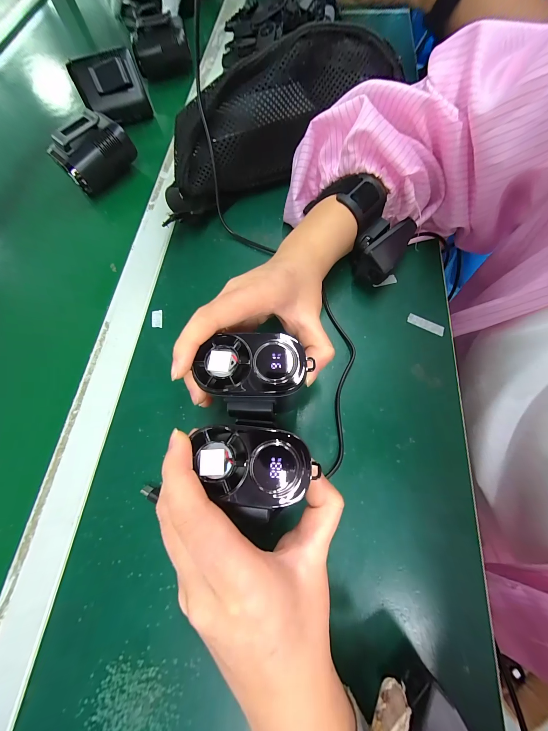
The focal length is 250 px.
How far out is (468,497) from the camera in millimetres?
196

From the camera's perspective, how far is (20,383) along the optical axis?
3.109ft

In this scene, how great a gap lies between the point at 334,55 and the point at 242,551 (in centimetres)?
40.5

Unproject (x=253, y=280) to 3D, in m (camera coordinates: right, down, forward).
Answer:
(-0.013, -0.053, 0.155)

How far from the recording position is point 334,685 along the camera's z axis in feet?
0.383

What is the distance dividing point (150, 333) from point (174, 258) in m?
0.092

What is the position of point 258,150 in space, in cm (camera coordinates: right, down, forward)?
(-1.6, -22.9, 26.5)

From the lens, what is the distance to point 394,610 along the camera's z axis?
0.172 m

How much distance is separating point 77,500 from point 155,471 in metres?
0.064

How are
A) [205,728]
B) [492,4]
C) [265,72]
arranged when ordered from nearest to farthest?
[205,728]
[265,72]
[492,4]

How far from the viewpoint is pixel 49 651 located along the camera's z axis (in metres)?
0.168

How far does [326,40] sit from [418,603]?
1.555ft

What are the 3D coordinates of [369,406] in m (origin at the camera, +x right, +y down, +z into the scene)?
(0.081, 0.035, 0.213)

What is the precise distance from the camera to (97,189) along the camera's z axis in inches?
12.40

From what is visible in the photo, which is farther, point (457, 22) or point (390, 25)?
point (390, 25)

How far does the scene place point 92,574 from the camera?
0.594 feet

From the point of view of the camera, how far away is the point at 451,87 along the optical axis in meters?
0.205

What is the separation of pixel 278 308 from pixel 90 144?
1.088 feet

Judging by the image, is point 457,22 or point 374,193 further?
point 457,22

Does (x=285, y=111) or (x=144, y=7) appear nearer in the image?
(x=285, y=111)

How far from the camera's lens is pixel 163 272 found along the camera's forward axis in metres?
0.269

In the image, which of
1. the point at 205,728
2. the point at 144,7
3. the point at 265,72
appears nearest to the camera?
the point at 205,728

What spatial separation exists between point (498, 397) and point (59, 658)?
1.197ft
